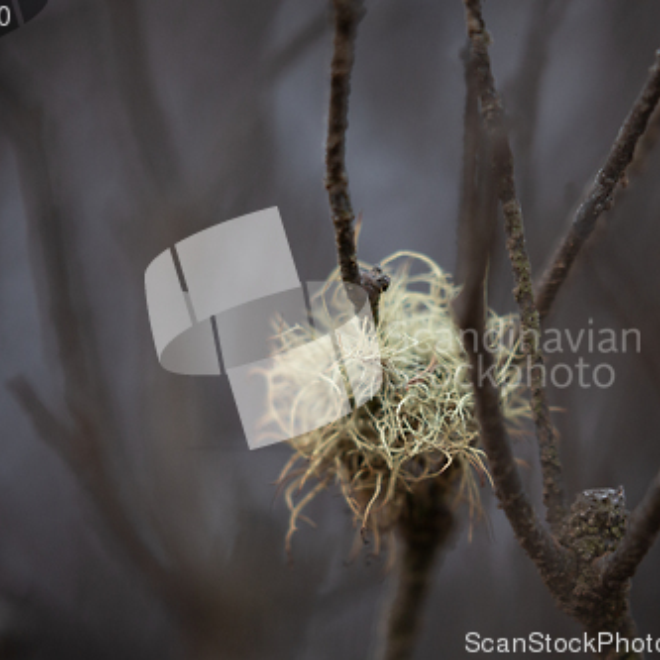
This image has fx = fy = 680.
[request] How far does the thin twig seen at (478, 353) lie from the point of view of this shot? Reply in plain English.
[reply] The depth of the thin twig seen at (478, 353) is 4.8 inches.
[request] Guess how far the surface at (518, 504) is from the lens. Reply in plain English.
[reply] The surface at (518, 504) has a depth from the camera of 5.9 inches.
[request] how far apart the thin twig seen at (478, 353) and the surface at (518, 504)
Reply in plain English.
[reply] distance from the thin twig seen at (478, 353) to the surface at (518, 504) is roughly 1.8 inches
